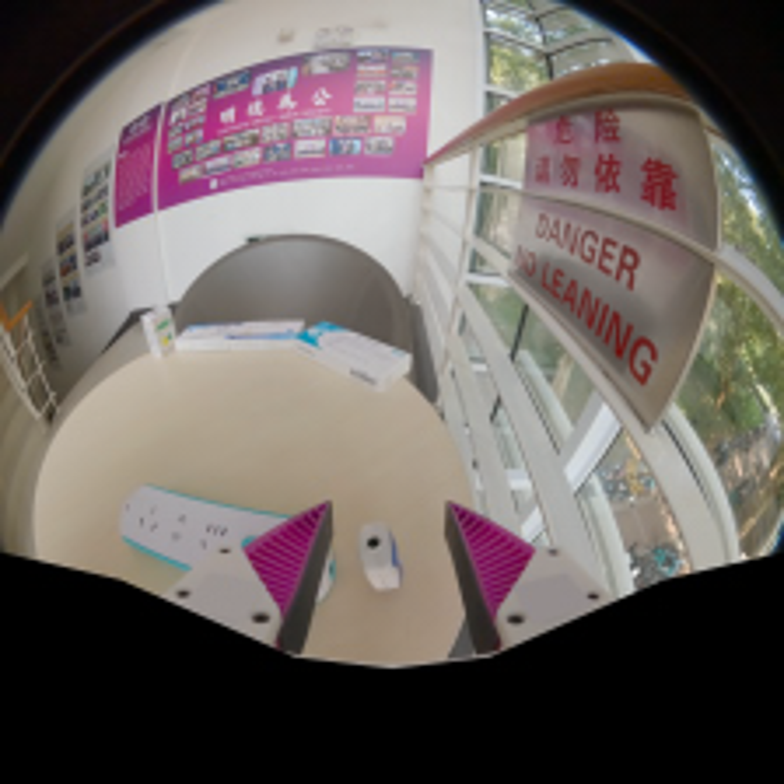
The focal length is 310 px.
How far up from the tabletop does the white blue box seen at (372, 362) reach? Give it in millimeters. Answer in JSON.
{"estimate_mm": 25}

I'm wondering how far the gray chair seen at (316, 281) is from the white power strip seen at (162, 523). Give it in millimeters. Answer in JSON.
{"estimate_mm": 961}

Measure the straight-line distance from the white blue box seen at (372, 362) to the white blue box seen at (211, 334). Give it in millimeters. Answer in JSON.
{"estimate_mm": 279}

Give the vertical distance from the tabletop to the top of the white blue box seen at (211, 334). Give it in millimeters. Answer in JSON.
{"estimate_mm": 17}

